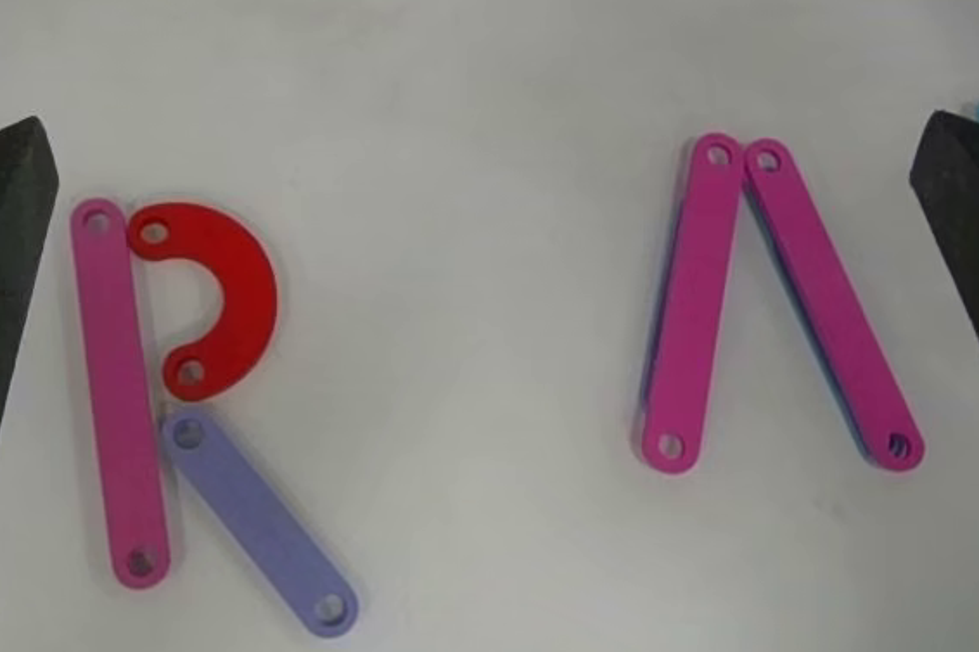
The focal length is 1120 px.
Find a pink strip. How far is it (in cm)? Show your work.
Position in the image: (824, 289)
Edge pixels: (754, 142), (905, 469)
Apparent span = √((905 − 754)² + (469 − 142)²) = 360 px
True span ≈ 13.2 cm
Depth = focal length × true span / apparent span = 1120 × 13.2 / 360 = 41.1 cm
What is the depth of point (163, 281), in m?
0.387
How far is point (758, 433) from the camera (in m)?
0.399
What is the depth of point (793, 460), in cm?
39.7
